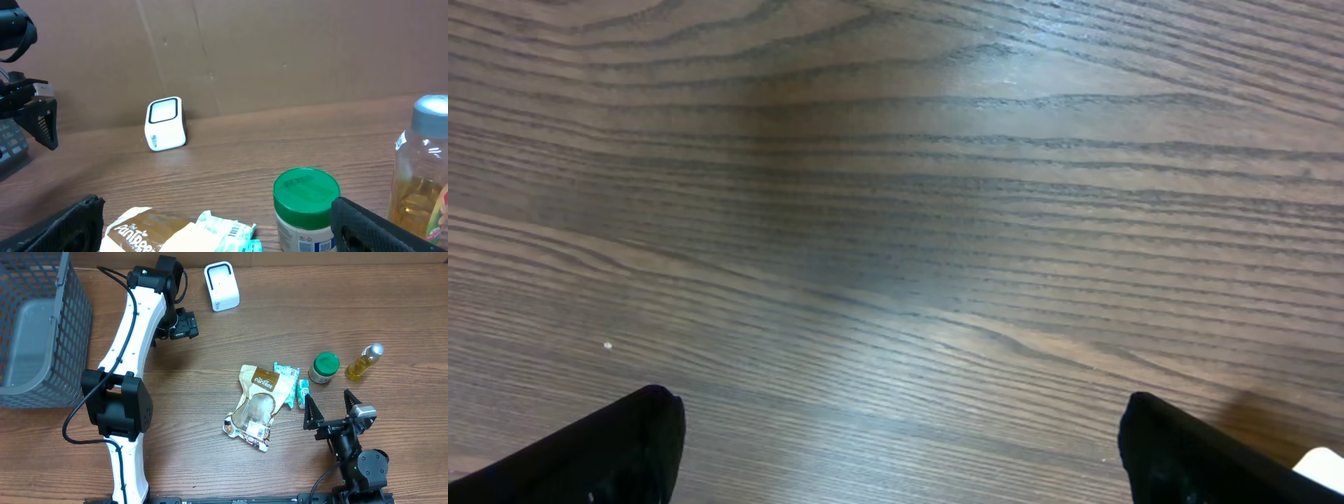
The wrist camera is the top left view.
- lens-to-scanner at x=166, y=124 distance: 519 mm
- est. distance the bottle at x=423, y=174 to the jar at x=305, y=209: 99 mm
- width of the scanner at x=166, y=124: 94 mm
